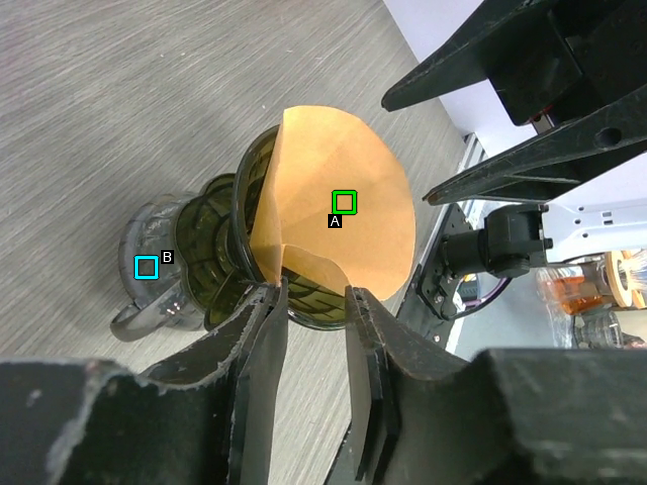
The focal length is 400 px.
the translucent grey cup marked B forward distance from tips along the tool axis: 0.067 metres.
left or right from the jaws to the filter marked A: Right.
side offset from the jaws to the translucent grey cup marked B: 0.108 metres left.
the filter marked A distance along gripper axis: 0.065 metres.
